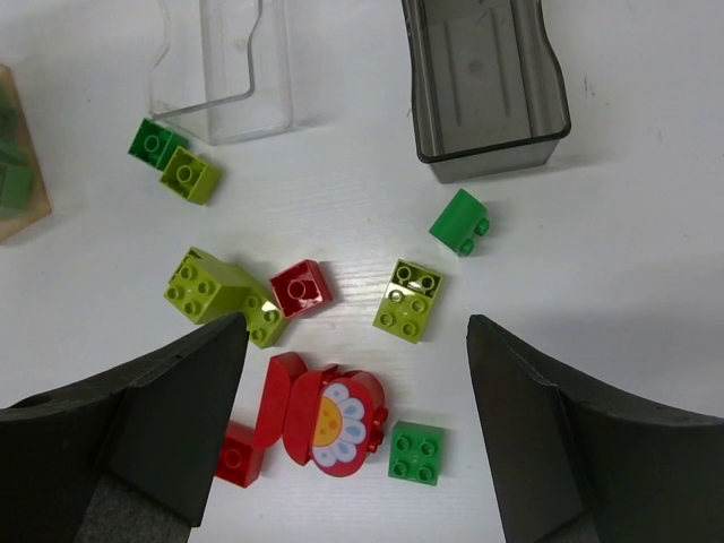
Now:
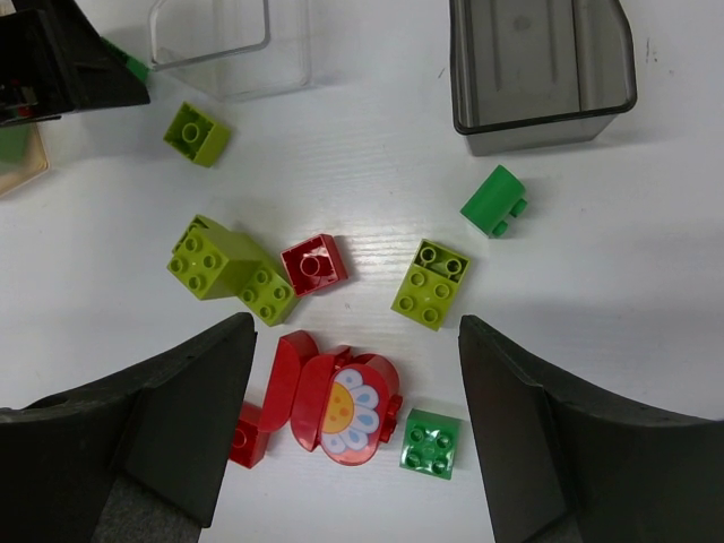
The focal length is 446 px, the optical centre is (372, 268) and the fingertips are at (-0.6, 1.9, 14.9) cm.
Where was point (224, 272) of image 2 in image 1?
[217, 297]
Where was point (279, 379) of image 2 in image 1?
[271, 397]
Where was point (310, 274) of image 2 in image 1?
[297, 297]
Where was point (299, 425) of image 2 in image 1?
[291, 440]
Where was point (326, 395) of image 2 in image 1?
[315, 409]
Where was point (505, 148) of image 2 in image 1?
[467, 175]
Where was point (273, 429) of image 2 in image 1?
[266, 446]
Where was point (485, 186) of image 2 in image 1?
[450, 207]
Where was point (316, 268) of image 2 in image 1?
[302, 291]
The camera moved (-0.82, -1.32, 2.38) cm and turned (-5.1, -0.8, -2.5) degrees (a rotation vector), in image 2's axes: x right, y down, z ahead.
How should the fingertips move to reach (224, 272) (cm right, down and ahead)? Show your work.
Match in image 1: (217, 297)
Lens distortion: small
Corrected for the turn = (217, 297) rotated by (5.1, 0.8, 2.5) degrees = (224, 251)
Disparity in y = 251 - 272 = -21 px
Pixels from centre = 251 - 268 = -17 px
Depth = (focal length * move down - pixels from centre * move ahead) / disparity = (446 * (-1.32) - (-17) * 2.38) / (-21) = (-588.72 - (-40.46)) / (-21) = -548.26 / (-21) = 26.1 cm
Right of the camera = (x - centre x) * depth / focal length = (224 - 372) * 26.1 / 446 = -8.7 cm
Down from the camera = (y - centre y) * depth / focal length = (272 - 268) * 26.1 / 446 = 0.2 cm
Offset = (right, down, depth) - fingertips = (-8.7, 0.2, 26.1) - (-0.6, 1.9, 14.9) = (-8.1, -1.7, 11.2) cm
Would closing now pinch that exact spot? no
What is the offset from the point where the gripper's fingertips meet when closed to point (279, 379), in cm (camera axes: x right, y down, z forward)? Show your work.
Match in image 1: (271, 397)
Lens distortion: small
Corrected for the turn = (271, 397) rotated by (5.1, 0.8, 2.5) degrees = (275, 350)
Disparity in y = 350 - 379 = -29 px
Pixels from centre = 350 - 268 = 82 px
Depth = (focal length * move down - pixels from centre * move ahead) / disparity = (446 * (-1.32) - 82 * 2.38) / (-29) = (-588.72 - 195.16) / (-29) = -783.88 / (-29) = 27.0 cm
Right of the camera = (x - centre x) * depth / focal length = (279 - 372) * 27.0 / 446 = -5.6 cm
Down from the camera = (y - centre y) * depth / focal length = (379 - 268) * 27.0 / 446 = 6.7 cm
Offset = (right, down, depth) - fingertips = (-5.6, 6.7, 27.0) - (-0.6, 1.9, 14.9) = (-5.0, 4.8, 12.1) cm
Would closing now pinch that exact spot? no
